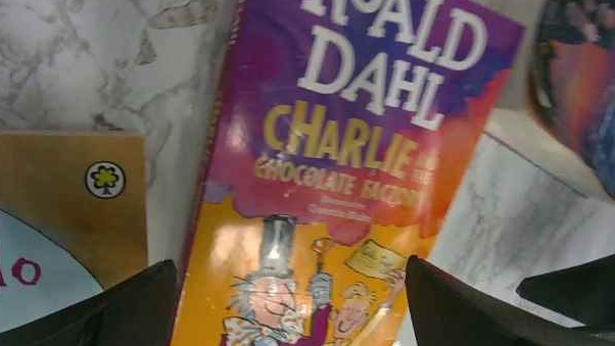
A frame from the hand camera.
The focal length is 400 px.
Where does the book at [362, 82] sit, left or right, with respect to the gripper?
I'd say right.

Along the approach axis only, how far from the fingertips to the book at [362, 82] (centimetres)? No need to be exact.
I'd say 7 centimetres.

